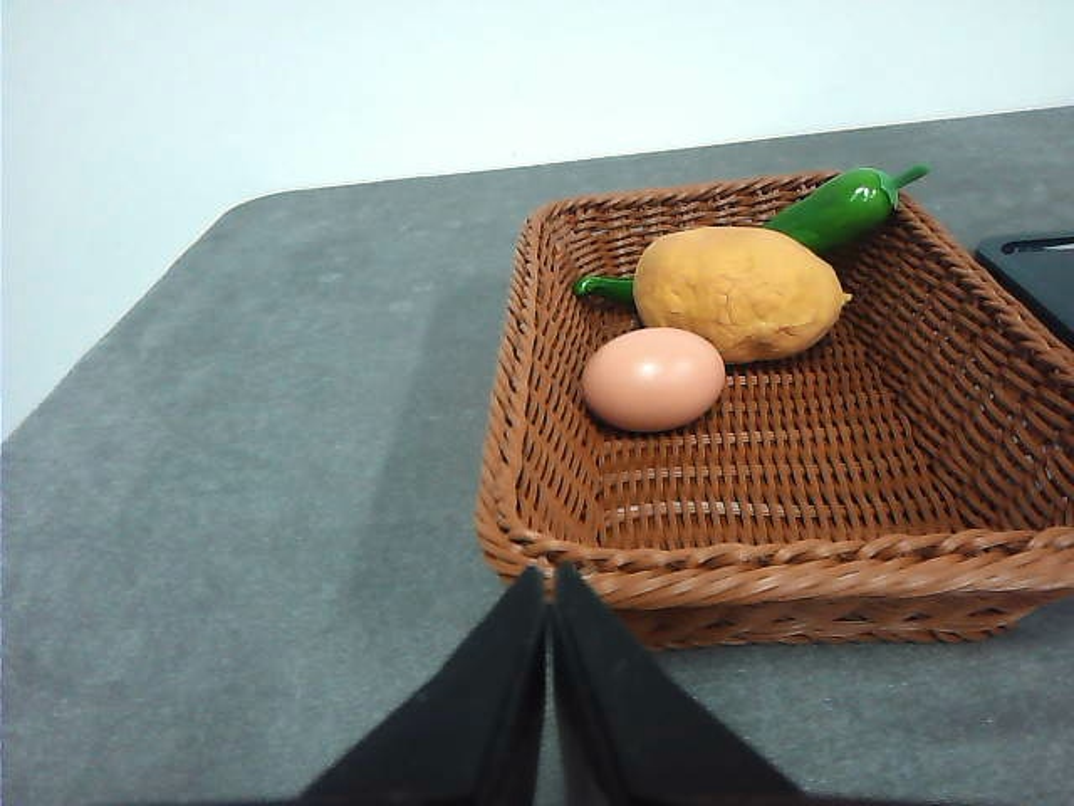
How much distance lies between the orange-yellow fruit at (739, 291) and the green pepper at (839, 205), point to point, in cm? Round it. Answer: It's about 9 centimetres.
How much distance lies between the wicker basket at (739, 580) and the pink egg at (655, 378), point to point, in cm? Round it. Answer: It's about 13 centimetres.
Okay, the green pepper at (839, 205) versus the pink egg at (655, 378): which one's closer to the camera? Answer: The nearer one is the pink egg.
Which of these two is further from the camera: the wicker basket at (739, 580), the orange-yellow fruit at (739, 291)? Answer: The orange-yellow fruit, by depth.
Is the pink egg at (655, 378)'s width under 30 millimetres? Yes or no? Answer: no
